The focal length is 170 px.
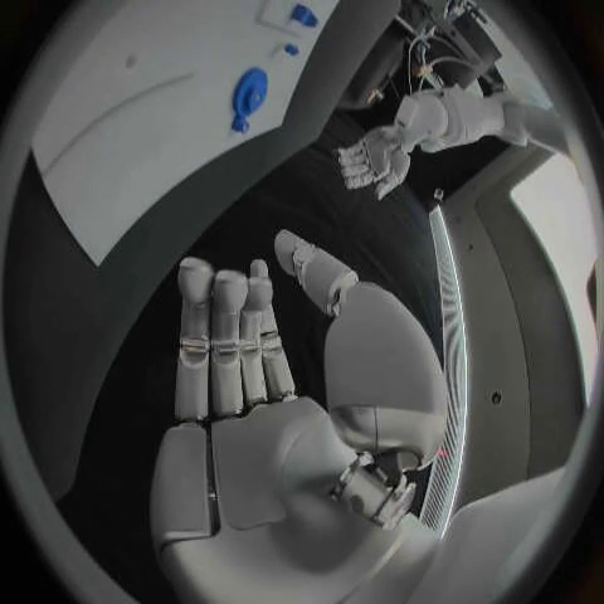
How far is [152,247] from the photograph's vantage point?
0.184 m

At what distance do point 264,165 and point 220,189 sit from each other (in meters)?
0.147

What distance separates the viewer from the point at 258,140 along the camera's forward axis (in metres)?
0.258

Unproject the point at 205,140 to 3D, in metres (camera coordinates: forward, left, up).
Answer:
(0.155, 0.113, 0.159)

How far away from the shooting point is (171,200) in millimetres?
169

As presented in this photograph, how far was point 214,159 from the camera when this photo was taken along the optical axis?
0.635 feet

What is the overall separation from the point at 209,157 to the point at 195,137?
0.044m

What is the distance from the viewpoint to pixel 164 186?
0.142 m

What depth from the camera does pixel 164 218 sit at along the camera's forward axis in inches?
6.91

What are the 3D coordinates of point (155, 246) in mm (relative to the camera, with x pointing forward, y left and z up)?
(188, 205, 63)

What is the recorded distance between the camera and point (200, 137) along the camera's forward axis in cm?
14.5

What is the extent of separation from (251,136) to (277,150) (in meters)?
0.146

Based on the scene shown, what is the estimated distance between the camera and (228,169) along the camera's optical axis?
24.1 cm

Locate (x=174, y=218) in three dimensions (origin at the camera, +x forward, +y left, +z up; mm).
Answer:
(195, 178, 95)

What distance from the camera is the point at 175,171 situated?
14.5cm

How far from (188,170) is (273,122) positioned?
18.6 cm
